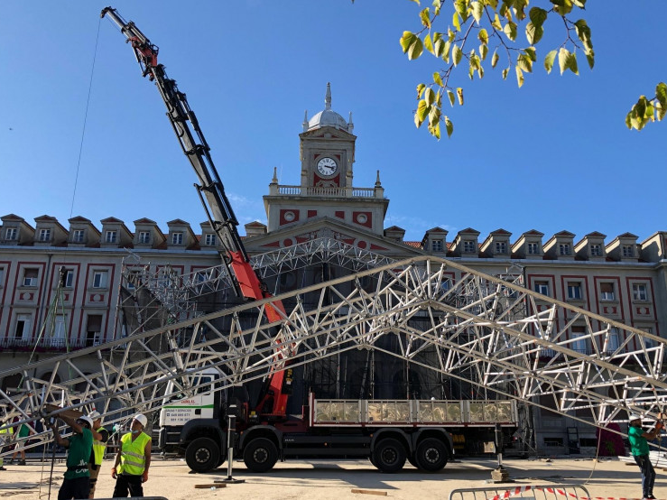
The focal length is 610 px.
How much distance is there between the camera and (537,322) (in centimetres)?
1383

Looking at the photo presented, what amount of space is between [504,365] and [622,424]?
25.9 metres

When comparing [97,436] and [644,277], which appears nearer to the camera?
[97,436]

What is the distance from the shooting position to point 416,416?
63.9ft

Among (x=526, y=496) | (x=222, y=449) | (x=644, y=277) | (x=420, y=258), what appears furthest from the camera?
(x=644, y=277)

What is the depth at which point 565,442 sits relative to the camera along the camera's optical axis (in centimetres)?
3587

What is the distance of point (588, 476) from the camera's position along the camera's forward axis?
19.0m

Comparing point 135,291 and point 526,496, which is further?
point 135,291

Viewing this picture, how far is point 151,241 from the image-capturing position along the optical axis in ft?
144

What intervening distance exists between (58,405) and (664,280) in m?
40.8

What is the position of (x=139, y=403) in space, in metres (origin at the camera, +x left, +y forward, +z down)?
(4.35, 13.78, 3.45)

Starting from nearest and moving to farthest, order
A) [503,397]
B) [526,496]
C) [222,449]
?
1. [526,496]
2. [222,449]
3. [503,397]

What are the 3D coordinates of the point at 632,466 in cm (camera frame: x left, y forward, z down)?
(-1157, 2332, 837)

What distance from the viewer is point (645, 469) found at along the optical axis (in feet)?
39.9

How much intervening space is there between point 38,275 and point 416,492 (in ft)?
117

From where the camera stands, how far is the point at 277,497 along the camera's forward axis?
13.6m

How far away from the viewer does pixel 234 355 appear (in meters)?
14.4

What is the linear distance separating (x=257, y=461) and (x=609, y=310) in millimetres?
31373

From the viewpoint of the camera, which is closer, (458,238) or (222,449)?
(222,449)

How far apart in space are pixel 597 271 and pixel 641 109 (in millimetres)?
40853

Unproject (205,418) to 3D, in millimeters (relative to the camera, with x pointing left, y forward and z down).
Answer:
(4101, 19629, 5390)

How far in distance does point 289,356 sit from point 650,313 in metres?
35.0

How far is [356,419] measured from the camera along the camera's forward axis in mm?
19769
